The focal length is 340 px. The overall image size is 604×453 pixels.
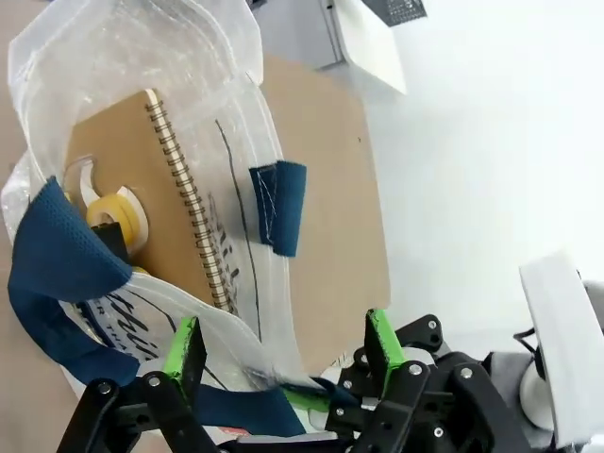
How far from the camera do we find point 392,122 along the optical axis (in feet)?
4.453

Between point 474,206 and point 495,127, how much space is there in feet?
1.042

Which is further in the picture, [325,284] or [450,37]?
[450,37]

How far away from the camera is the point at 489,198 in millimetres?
1164

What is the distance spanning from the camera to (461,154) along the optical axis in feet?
3.947

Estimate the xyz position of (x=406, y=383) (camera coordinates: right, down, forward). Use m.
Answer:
(0.029, 0.042, 0.094)

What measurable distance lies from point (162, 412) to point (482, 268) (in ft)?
4.364

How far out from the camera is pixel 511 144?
1084 millimetres

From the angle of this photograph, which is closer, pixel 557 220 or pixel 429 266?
pixel 557 220

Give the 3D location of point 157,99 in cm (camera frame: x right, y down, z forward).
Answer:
(-9.2, -8.7, 18.0)

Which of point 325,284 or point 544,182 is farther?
point 544,182

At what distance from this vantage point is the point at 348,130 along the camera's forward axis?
2.569ft

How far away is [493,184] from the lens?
1.149 meters

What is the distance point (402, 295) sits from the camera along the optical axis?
55.64 inches

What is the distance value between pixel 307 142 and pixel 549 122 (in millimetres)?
993

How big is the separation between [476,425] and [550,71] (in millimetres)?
1387

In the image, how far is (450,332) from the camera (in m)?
1.295

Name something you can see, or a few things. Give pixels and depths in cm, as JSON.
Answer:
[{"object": "yellow tape roll", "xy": [118, 215], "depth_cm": 19.5}, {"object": "tan spiral-bound notebook", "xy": [174, 226], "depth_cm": 20.9}]
